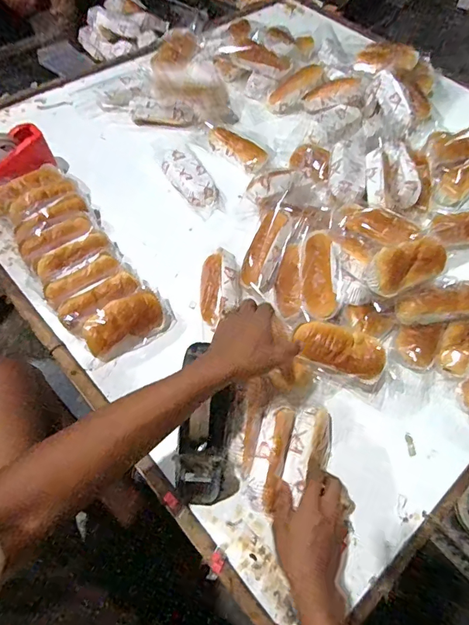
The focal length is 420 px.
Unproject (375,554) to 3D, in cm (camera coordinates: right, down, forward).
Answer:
(19.3, 33.3, 57.9)

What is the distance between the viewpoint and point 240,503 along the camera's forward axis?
60.4cm

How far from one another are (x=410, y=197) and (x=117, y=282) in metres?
0.56

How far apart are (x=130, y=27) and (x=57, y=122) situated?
0.43 meters

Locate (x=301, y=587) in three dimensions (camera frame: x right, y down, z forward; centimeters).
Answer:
(7.2, 29.7, 45.3)

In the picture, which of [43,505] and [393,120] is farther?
[393,120]

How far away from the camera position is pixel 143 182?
0.89 meters

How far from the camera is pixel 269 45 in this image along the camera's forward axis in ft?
3.27

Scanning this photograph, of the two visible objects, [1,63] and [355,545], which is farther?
[1,63]

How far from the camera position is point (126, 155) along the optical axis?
932 millimetres

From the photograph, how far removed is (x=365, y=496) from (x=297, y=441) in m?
0.14

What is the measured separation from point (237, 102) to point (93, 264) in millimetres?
588

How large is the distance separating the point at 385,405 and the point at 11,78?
1.47 metres

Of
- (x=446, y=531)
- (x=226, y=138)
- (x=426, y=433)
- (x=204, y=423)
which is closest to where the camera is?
(x=204, y=423)

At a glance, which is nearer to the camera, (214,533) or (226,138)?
(214,533)

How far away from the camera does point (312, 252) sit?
68.6 centimetres

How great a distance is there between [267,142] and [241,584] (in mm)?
825

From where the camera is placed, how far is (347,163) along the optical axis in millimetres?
789

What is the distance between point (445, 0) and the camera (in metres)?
1.76

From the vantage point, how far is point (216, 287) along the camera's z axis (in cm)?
71.1

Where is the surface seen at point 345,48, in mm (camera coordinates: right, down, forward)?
(296, -706, 1122)

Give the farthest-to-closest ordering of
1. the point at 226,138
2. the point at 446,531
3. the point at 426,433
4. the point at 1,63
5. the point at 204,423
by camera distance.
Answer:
the point at 1,63 > the point at 226,138 > the point at 446,531 > the point at 426,433 > the point at 204,423

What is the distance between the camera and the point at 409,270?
2.086 feet
